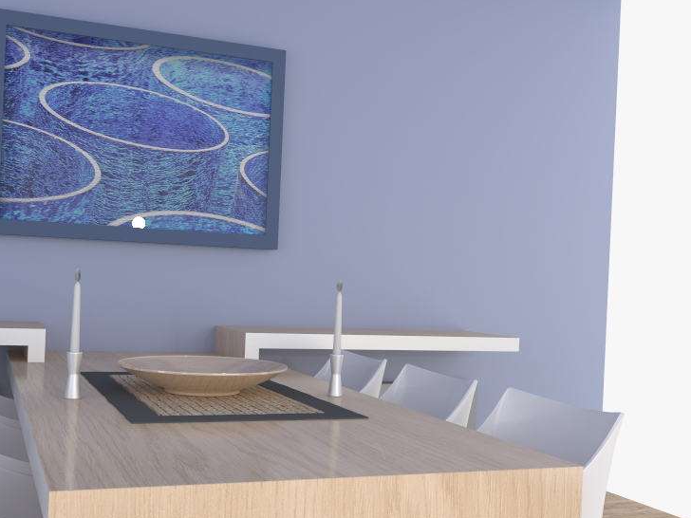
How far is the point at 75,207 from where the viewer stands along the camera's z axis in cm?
345

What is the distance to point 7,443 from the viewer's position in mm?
2314

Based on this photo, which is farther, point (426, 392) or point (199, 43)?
point (199, 43)

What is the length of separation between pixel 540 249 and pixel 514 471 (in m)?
2.99

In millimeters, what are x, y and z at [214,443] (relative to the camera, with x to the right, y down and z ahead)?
(-267, 375, 1689)

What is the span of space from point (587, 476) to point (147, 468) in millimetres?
975

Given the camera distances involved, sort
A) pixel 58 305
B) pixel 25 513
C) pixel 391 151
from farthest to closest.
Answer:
pixel 391 151 > pixel 58 305 > pixel 25 513

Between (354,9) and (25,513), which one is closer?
(25,513)

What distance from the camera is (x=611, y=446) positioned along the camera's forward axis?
1.89 metres

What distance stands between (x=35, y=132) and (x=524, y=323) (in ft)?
8.42

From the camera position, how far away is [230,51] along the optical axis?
12.2ft

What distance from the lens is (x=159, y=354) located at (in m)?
3.54

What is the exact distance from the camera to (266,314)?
3.85 metres

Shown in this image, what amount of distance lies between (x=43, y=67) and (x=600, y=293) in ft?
9.95

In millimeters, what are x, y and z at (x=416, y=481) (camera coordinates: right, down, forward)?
(127, 400, 1509)

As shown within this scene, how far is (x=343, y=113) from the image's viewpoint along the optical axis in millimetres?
4015

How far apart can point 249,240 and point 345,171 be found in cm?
61

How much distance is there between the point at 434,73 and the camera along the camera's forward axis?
4.22 metres

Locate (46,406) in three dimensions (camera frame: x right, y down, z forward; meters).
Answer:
(-0.74, 0.37, 2.04)

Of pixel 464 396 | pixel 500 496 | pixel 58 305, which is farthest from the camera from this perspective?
pixel 58 305

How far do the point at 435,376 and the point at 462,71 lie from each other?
6.69ft

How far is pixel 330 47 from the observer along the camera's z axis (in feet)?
13.1

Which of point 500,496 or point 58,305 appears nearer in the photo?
point 500,496
